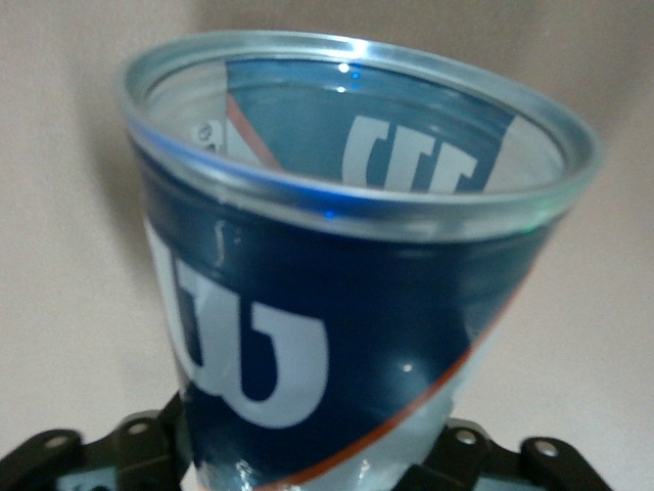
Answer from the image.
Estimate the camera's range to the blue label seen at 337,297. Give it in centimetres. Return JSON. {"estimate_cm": 9.7}
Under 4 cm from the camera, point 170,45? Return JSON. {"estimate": false}
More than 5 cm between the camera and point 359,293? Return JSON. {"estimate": true}
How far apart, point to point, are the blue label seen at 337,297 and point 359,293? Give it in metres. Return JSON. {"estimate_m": 0.006}
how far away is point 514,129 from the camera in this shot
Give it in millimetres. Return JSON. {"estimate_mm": 120}
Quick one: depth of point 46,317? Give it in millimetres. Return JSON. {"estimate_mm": 153}
